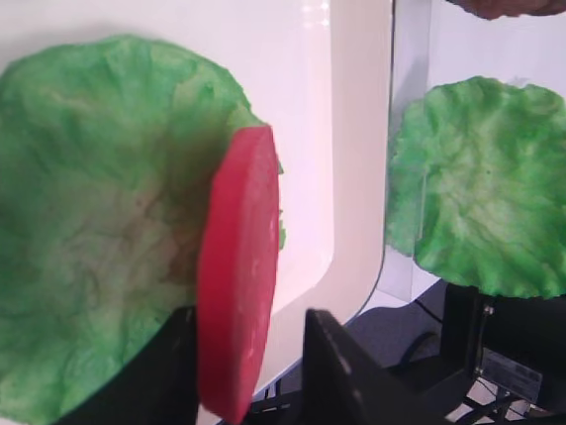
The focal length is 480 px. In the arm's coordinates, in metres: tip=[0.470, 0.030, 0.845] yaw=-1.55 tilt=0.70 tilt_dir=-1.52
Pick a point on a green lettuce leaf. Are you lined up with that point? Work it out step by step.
Green lettuce leaf: pixel (62, 249)
Going straight down, the gripper lands at: (157, 265)
Error right in the picture: about -0.029 m
Error up in the picture: about 0.014 m
Picture right, in the arm's axes = (cos(yaw), sin(yaw)) = (cos(-1.55), sin(-1.55)) = (0.021, -1.000)
Picture up, in the arm's axes = (-sin(yaw), cos(yaw)) = (1.000, 0.021)
Move = error right * picture right + error up * picture up = -0.029 * (0.021, -1.000) + 0.014 * (1.000, 0.021) = (0.013, 0.029) m
Goal = tip + move = (0.470, 0.030) + (0.013, 0.029) = (0.483, 0.059) m
Distance to move = sqrt(0.013^2 + 0.029^2) = 0.032 m
Lined up (within 0.02 m)? 0.032 >= 0.02, so no
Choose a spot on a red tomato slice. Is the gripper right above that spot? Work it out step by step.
Red tomato slice: pixel (240, 268)
Going straight down, the gripper lands at: (157, 265)
Error right in the picture: about -0.010 m, ignoring height (the point only appears right of the landing spot because of the viewpoint)
Error up in the picture: about 0.022 m
Picture right, in the arm's axes = (cos(yaw), sin(yaw)) = (cos(-1.55), sin(-1.55)) = (0.021, -1.000)
Picture up, in the arm's axes = (-sin(yaw), cos(yaw)) = (1.000, 0.021)
Move = error right * picture right + error up * picture up = -0.010 * (0.021, -1.000) + 0.022 * (1.000, 0.021) = (0.022, 0.010) m
Goal = tip + move = (0.470, 0.030) + (0.022, 0.010) = (0.492, 0.040) m
Distance to move = sqrt(0.022^2 + 0.010^2) = 0.024 m
Lined up (within 0.02 m)? 0.024 >= 0.02, so no
